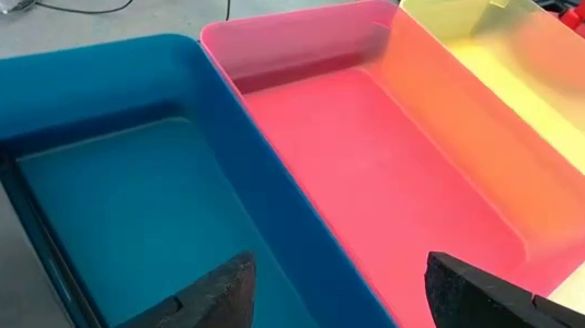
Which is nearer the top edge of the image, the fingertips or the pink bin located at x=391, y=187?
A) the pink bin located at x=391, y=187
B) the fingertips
A
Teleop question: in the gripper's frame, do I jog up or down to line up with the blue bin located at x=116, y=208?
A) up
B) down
B
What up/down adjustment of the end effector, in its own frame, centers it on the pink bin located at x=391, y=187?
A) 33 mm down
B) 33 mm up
A
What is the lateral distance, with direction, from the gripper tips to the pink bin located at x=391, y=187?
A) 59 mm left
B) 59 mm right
B
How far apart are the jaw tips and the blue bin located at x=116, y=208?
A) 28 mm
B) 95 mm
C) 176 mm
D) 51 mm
C
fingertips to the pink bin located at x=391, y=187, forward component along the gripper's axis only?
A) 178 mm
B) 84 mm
A
